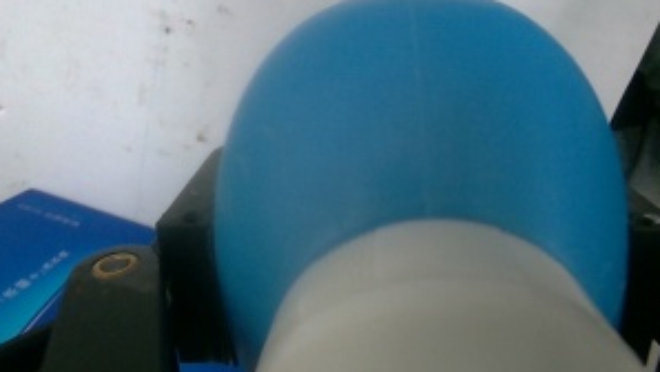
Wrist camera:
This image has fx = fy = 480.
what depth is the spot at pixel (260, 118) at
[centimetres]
8.8
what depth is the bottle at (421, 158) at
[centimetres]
7.8
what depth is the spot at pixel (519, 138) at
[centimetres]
7.9
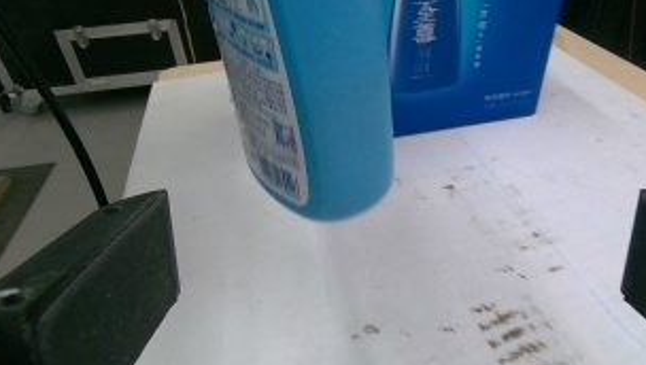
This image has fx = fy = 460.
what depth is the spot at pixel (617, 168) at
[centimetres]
36.0
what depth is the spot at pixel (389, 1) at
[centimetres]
34.8
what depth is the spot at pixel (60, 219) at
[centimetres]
141.7
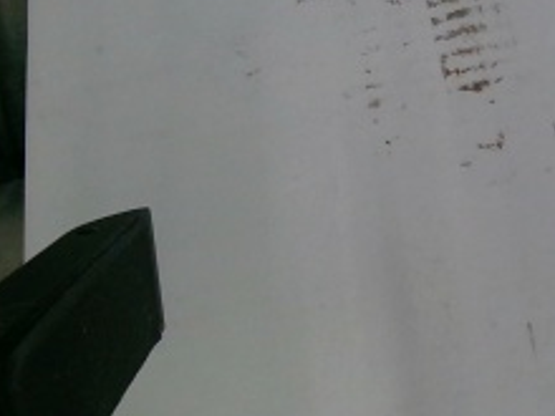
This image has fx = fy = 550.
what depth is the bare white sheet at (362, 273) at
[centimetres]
26.3
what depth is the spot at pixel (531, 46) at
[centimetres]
27.8
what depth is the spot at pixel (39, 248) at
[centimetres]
29.2
